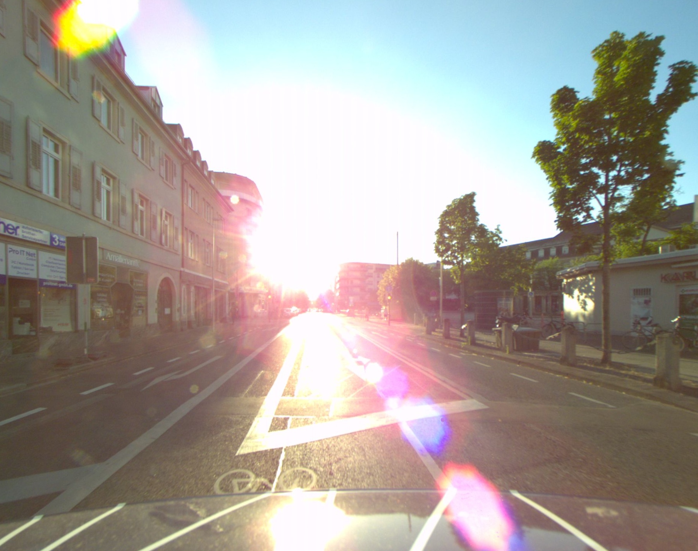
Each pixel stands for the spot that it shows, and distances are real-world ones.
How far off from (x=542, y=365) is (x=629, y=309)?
12462mm

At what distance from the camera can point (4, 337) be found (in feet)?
29.6

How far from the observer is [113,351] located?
41.1 feet

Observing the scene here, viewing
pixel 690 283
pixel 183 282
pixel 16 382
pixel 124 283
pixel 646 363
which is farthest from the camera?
pixel 183 282

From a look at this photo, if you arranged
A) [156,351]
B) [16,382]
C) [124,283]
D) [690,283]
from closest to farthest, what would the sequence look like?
[16,382], [156,351], [124,283], [690,283]

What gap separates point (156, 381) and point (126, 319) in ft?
32.4

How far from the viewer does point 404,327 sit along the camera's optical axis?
28360mm

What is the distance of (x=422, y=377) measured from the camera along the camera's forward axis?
819 cm

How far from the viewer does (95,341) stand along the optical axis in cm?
1270

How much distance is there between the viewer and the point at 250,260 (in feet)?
165

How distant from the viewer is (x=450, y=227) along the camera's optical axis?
58.8 feet

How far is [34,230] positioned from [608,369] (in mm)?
16317

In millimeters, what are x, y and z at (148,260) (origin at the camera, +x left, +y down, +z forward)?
(10176, -713, 17514)

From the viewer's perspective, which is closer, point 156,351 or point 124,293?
point 156,351

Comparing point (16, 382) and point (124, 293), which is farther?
point (124, 293)

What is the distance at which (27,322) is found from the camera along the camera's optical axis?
1127 cm

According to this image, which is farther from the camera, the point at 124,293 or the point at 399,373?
the point at 124,293

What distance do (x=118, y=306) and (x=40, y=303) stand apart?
6470 mm

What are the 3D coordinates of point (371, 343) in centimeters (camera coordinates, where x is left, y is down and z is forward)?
(-97, 315, 1601)

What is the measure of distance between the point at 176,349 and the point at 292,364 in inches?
253

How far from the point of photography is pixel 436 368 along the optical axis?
9605 mm

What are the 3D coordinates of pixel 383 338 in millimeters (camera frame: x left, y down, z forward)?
(-1765, 3435, 18780)

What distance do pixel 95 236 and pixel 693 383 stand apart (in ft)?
59.6
